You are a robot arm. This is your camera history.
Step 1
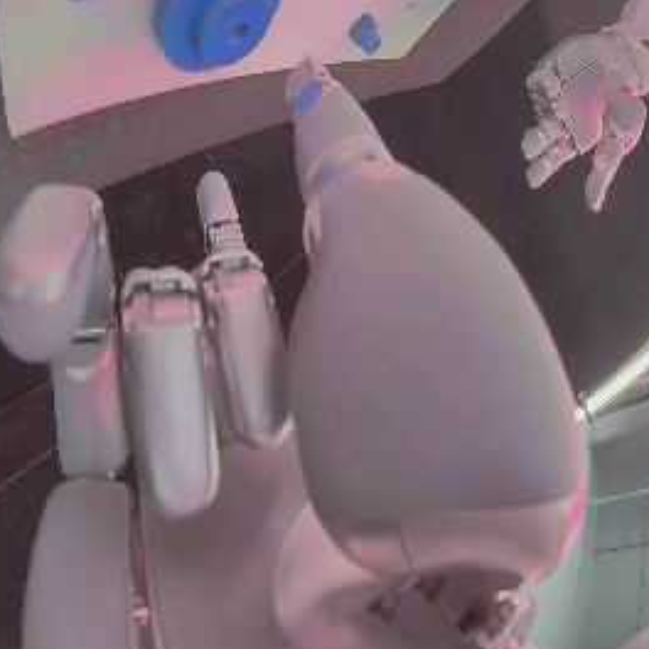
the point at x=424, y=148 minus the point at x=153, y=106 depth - 28.9 inches
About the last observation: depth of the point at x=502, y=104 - 31.2 inches
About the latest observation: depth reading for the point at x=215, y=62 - 4.5 inches
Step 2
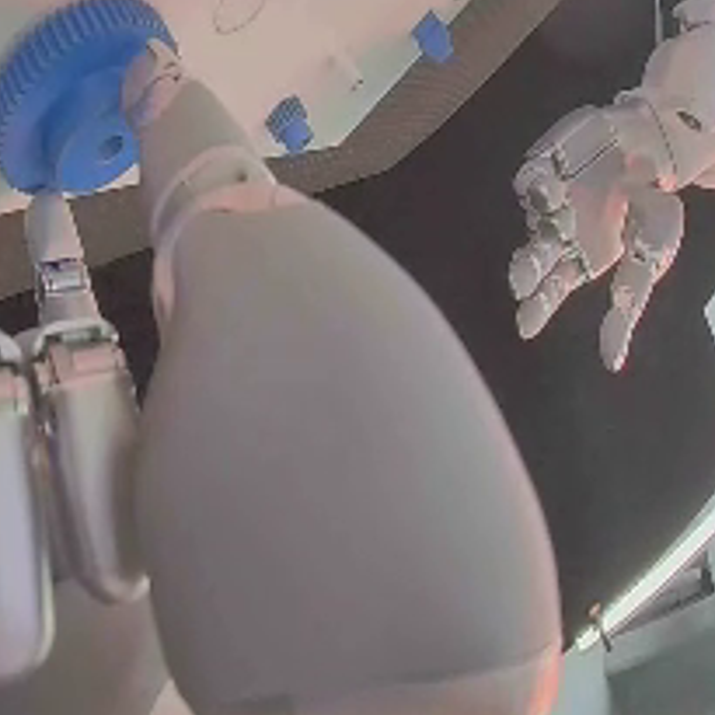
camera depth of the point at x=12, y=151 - 3.6 inches
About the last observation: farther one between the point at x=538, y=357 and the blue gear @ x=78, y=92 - the point at x=538, y=357
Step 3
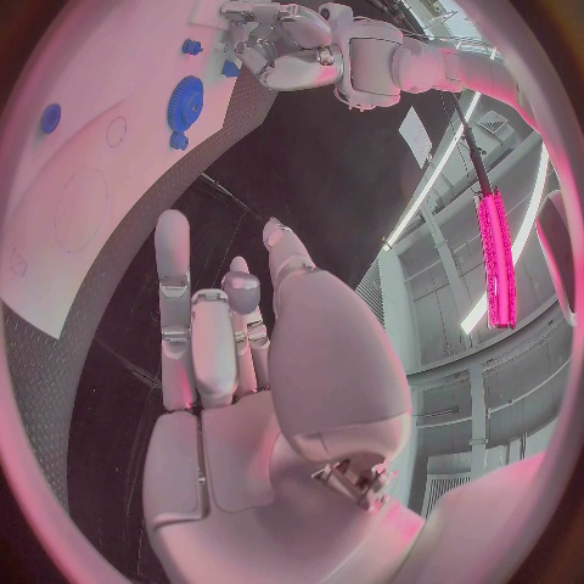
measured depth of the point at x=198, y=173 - 11.6 inches
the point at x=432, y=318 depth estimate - 79.1 inches
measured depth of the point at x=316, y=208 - 37.1 inches
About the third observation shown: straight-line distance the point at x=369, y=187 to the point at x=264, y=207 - 26.3 inches
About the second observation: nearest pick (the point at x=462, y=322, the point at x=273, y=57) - the point at x=273, y=57
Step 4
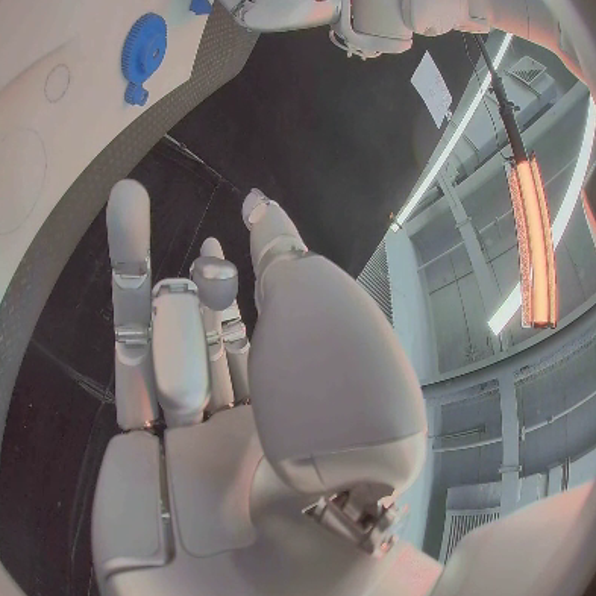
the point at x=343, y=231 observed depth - 43.8 inches
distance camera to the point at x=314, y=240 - 43.6 inches
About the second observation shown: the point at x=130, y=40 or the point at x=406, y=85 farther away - the point at x=406, y=85
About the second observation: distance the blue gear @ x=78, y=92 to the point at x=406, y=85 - 13.7 inches
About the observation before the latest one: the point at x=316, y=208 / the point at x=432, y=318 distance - 99.3 inches
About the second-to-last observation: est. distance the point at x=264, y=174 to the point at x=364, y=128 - 25.1 inches
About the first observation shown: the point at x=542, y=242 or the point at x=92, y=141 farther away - the point at x=542, y=242
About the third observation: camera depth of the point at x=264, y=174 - 32.4 inches
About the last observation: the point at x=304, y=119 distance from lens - 30.7 inches
